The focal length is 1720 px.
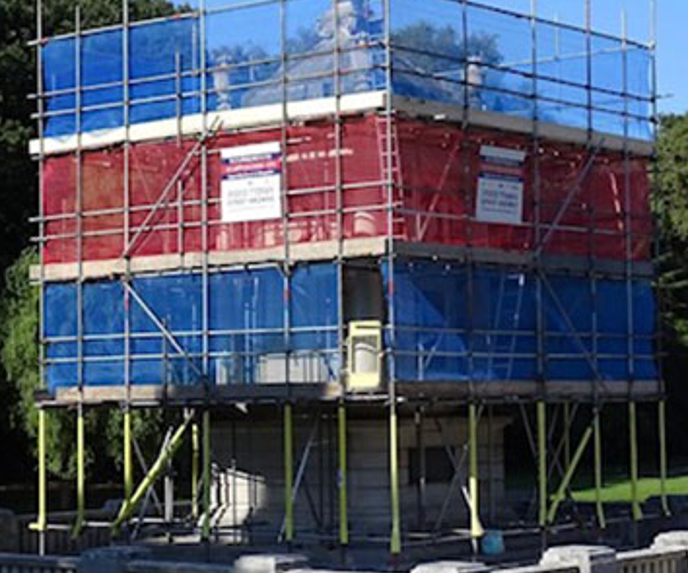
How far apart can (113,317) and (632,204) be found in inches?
369

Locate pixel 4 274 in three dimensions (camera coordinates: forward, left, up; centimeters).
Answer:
(4500, 885, 31)

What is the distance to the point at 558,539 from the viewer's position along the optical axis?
89.2 feet

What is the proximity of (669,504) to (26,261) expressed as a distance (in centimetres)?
2004

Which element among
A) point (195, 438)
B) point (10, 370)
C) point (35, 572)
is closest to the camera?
point (35, 572)

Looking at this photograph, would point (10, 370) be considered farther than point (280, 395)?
Yes

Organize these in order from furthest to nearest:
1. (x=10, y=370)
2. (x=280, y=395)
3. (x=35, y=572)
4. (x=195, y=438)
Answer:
(x=10, y=370), (x=195, y=438), (x=280, y=395), (x=35, y=572)

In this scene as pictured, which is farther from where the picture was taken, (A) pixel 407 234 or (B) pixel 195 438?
(B) pixel 195 438

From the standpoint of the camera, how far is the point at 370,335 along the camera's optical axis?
84.4 feet

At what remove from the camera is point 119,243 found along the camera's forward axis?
2920 centimetres

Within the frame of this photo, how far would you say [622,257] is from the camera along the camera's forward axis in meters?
30.1

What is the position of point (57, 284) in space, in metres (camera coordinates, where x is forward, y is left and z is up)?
(30.02, 4.99, 0.04)

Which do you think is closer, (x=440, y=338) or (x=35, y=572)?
(x=35, y=572)

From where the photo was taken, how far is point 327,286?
85.1 feet

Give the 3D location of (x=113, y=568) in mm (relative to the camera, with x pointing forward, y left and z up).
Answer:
(17657, 2348, -2872)

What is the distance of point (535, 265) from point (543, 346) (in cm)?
134

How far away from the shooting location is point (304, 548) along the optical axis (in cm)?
2533

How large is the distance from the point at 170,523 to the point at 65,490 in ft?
59.9

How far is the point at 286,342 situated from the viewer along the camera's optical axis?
85.3 ft

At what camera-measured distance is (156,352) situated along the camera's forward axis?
2831cm

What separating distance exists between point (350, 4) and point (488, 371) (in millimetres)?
6092

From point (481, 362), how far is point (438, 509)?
8.62ft

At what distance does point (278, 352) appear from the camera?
26432 mm
